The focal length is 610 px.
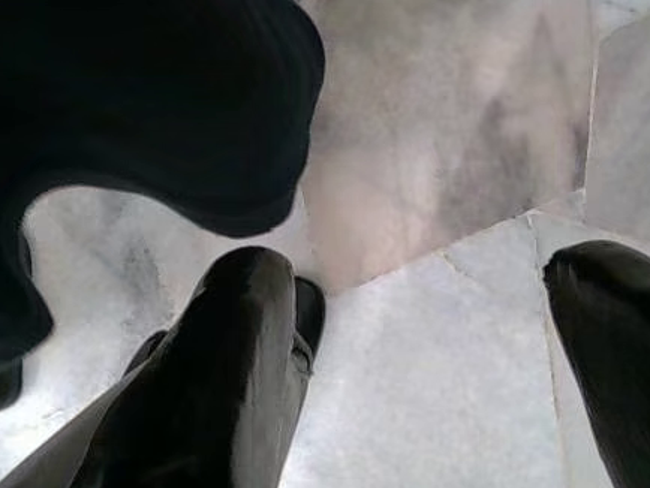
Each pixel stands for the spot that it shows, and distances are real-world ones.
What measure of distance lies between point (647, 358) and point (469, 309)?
58.7cm

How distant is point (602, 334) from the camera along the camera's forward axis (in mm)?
83

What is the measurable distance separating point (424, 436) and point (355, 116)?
349mm

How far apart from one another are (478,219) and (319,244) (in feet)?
0.562

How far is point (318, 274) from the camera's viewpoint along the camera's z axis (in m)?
0.643

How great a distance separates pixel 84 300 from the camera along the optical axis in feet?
2.106

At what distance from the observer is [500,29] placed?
63.3 cm

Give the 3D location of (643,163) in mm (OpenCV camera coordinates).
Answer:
(347, -87, 642)

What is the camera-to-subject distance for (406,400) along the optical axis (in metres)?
0.649

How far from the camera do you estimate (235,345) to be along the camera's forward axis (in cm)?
7.2

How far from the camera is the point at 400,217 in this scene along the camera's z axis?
2.099ft

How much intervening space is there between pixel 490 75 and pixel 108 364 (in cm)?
50.9

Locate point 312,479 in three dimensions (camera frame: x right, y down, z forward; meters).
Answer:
(-0.013, 0.251, 0.658)

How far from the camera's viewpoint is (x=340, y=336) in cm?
64.7

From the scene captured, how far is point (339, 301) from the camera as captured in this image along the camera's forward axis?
64.5cm

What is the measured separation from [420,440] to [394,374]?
7.6 centimetres

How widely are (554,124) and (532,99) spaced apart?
37mm

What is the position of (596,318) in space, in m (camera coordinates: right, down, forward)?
(0.038, 0.010, 0.084)
